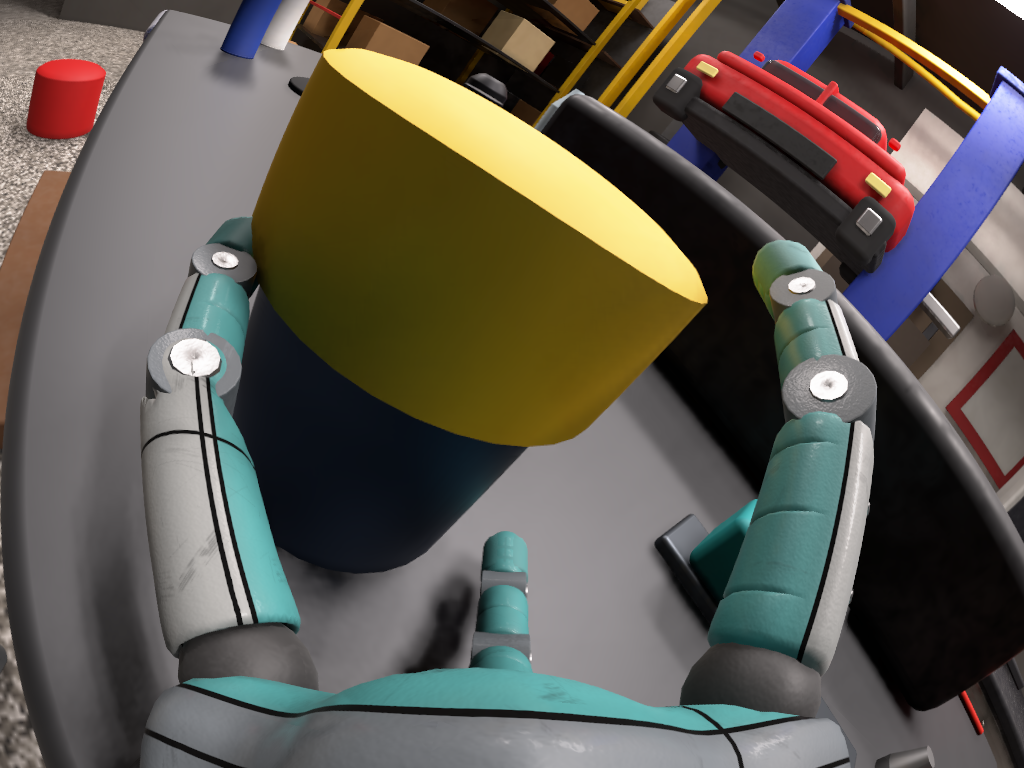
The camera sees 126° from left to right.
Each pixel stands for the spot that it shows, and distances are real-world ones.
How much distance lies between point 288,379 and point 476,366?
0.055m

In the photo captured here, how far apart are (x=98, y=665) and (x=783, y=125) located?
3.238m

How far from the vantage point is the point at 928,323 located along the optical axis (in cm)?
315.5

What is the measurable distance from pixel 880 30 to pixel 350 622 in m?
4.732

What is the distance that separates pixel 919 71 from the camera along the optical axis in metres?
2.331

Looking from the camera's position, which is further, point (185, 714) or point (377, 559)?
point (377, 559)

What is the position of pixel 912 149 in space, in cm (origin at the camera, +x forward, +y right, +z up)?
(305.3, 408.4, 239.1)

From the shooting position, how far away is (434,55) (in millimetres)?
5040

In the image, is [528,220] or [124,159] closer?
[528,220]

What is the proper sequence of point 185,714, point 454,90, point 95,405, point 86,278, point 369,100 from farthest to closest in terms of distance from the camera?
1. point 86,278
2. point 95,405
3. point 454,90
4. point 369,100
5. point 185,714

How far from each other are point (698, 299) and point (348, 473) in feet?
0.327

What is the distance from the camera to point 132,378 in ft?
0.486

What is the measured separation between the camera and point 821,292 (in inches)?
3.31

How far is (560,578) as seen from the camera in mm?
216

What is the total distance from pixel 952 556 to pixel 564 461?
0.445 metres

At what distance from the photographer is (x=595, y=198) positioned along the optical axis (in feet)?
0.277

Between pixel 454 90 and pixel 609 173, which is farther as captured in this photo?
pixel 609 173

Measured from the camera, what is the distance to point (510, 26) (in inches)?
142.77

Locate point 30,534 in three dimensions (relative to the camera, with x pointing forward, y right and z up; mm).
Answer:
(85, -153, -48)

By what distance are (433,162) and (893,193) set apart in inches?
117.74

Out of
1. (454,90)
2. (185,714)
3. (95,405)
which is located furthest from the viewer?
(95,405)

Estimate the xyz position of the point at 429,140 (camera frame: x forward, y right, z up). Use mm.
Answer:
(67, -13, 39)

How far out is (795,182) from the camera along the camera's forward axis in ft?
7.359
